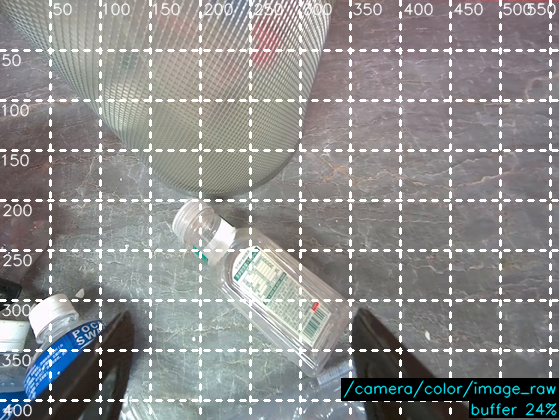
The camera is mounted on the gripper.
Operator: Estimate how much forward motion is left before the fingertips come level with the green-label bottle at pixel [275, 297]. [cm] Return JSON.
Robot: {"result_cm": 8}
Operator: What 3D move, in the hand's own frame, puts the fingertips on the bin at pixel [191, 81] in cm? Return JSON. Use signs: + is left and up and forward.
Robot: {"left_cm": 2, "up_cm": 6, "forward_cm": 9}
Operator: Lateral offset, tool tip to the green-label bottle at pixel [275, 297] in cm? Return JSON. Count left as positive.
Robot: {"left_cm": -3}
